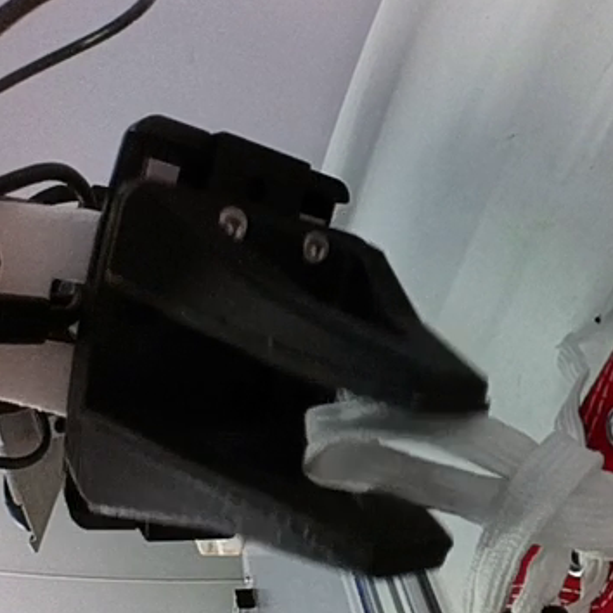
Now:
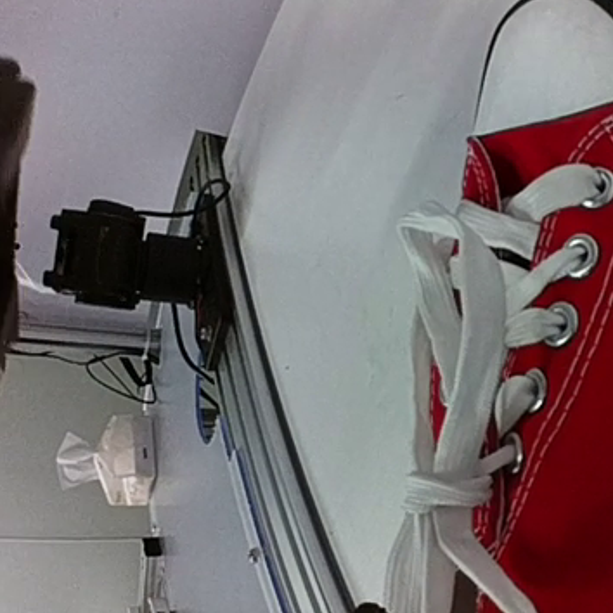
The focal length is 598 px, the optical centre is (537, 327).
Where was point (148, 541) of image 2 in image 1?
[240, 592]
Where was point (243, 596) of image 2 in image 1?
out of view
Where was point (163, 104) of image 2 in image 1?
hidden
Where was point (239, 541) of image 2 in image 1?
[343, 605]
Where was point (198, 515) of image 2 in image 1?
[295, 572]
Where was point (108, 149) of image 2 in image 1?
hidden
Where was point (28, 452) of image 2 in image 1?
hidden
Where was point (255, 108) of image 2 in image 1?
[343, 152]
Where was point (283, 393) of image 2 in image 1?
hidden
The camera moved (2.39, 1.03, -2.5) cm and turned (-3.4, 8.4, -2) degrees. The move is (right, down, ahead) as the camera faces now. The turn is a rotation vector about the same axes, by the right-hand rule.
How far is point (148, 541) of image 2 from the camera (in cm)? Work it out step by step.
Match in image 1: (240, 592)
Lens distortion: too large to triangulate
Estimated depth ≈ 67.3 cm
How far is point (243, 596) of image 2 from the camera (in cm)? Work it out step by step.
Match in image 1: out of view, so can't triangulate
Estimated depth ≈ 39.6 cm
